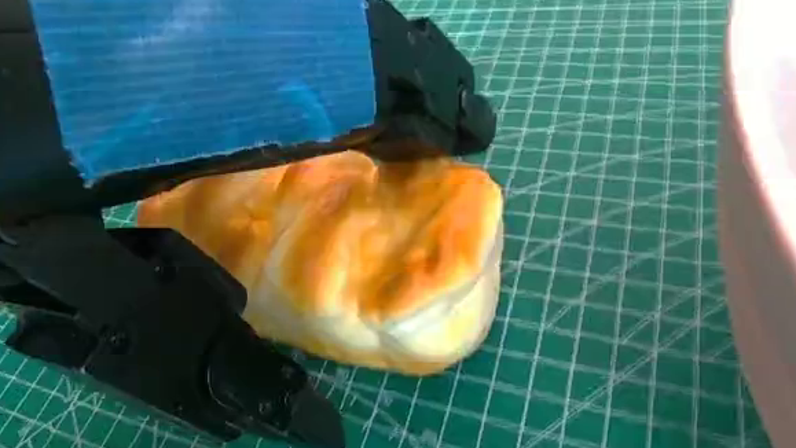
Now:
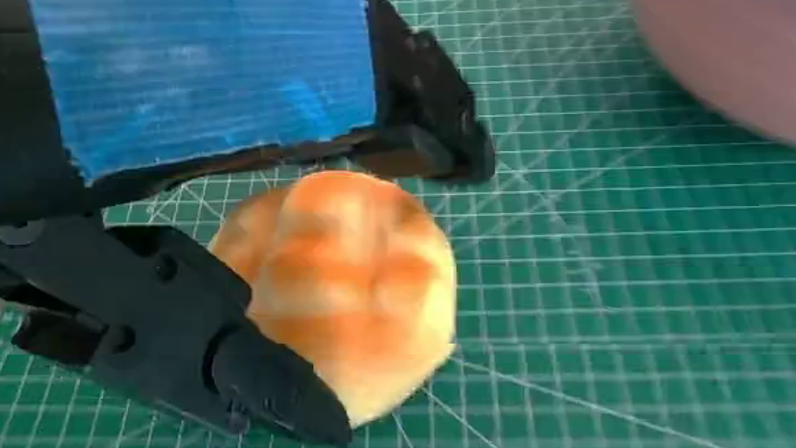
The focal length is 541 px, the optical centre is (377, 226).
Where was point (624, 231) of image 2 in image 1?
out of view
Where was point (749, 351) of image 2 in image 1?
out of view
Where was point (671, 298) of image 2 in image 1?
out of view
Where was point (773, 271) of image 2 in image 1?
out of view
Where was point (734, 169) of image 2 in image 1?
out of view
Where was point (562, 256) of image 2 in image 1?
out of view
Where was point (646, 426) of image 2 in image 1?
out of view
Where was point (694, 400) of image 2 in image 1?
out of view
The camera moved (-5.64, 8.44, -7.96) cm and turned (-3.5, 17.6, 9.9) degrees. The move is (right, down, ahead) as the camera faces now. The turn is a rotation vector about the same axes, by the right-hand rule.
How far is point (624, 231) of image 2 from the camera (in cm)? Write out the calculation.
In image 1: out of view, so can't triangulate
Estimated depth ≈ 18.8 cm
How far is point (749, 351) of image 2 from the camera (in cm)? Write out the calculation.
In image 1: out of view, so can't triangulate
Estimated depth ≈ 16.3 cm
